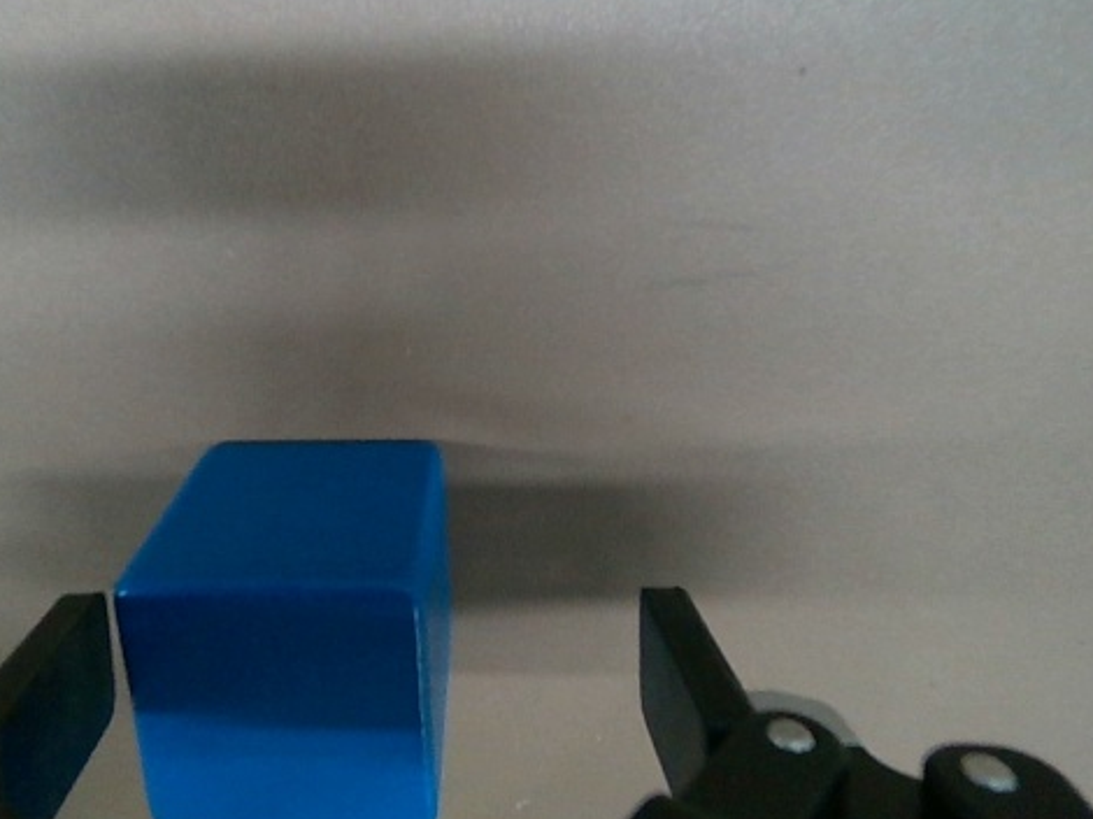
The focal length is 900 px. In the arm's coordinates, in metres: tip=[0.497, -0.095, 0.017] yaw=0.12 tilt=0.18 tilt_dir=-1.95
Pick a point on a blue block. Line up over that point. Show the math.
Blue block: pixel (284, 631)
Going straight down, the gripper lands at: (376, 603)
Error right in the picture ≈ -0.010 m
Error up in the picture ≈ 0.013 m (as if seen from straight overhead; perspective puts the point's pixel below the landing spot)
Picture right, in the arm's axes = (cos(yaw), sin(yaw)) = (cos(0.12), sin(0.12)) = (0.993, 0.120)
Picture up, in the arm's axes = (-sin(yaw), cos(yaw)) = (-0.120, 0.993)
Move = error right × picture right + error up × picture up = -0.010 × (0.993, 0.120) + 0.013 × (-0.120, 0.993) = (-0.011, 0.012) m
New position = tip + move = (0.497, -0.095) + (-0.011, 0.012) = (0.486, -0.083) m
Distance to move = √((-0.011)² + 0.012²) = 0.016 m
Lined up already (within 0.02 m)? 0.016 < 0.02, so yes
